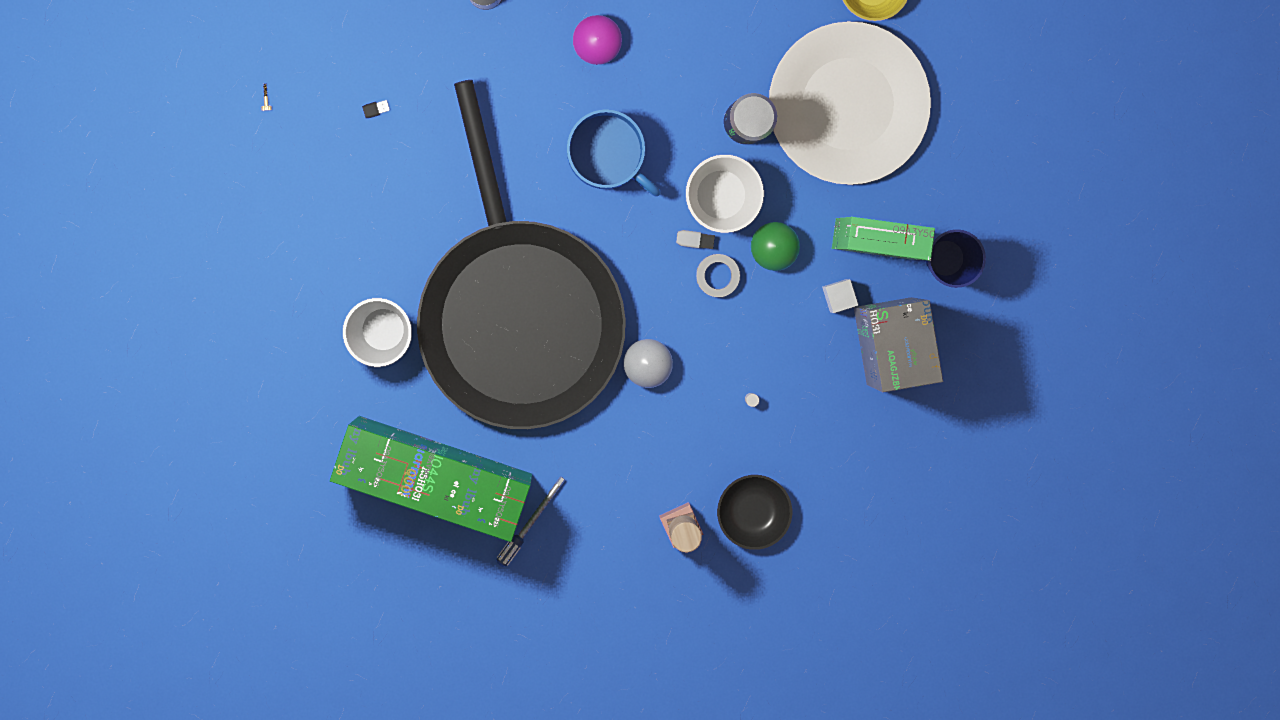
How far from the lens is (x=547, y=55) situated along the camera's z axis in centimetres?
321.0

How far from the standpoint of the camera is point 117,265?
126.28 inches

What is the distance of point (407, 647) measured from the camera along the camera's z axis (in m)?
3.23

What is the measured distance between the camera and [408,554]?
10.599 ft

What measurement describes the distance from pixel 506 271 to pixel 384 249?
0.14 m

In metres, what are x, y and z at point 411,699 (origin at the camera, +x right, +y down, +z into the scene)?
(-0.268, 0.398, 3.238)

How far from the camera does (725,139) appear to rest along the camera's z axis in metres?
3.22

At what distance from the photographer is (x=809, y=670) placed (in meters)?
3.25

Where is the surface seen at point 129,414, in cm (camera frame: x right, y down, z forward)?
(-59.4, 6.3, 321.5)

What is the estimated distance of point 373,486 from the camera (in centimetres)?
306.1

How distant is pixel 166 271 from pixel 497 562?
1.679 ft

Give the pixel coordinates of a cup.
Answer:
[957, 258]

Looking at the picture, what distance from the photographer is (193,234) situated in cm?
320.8

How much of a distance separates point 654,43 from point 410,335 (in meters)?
0.45

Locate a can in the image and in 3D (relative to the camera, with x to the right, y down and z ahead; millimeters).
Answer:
[750,118], at (123, -269, 3086)

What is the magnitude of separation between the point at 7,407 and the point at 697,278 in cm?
81.5
